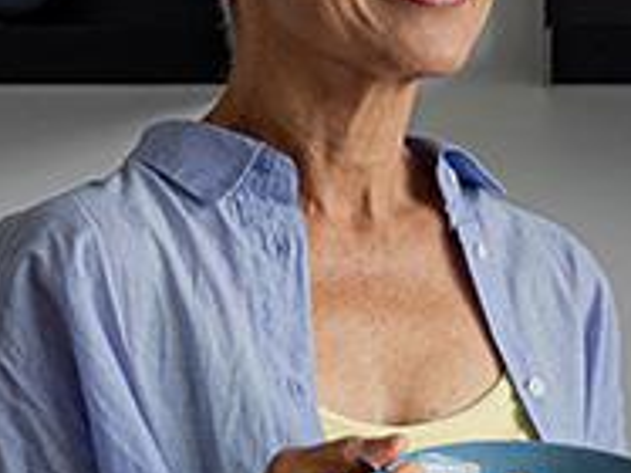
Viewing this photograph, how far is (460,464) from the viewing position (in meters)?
1.35

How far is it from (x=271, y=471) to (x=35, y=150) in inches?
43.1

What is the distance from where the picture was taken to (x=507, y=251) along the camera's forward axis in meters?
1.54

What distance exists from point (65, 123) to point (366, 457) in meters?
1.11

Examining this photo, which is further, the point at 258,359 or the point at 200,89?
the point at 200,89

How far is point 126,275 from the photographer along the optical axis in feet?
4.51

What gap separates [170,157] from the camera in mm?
1439

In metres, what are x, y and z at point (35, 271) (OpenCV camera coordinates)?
(-0.13, 0.02, 1.36)

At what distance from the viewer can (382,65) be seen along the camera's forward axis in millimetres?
1411

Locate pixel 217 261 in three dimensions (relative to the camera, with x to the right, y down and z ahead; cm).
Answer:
(-5, 1, 140)

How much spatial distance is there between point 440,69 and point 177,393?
0.66ft

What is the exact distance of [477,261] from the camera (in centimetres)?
150

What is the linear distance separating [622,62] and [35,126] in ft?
1.66

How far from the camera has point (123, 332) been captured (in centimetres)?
136

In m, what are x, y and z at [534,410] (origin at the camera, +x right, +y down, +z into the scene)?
(0.11, 0.09, 1.46)

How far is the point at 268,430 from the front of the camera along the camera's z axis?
136 cm

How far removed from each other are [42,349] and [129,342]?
4 cm

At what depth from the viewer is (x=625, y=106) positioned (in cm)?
228

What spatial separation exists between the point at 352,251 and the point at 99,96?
2.84ft
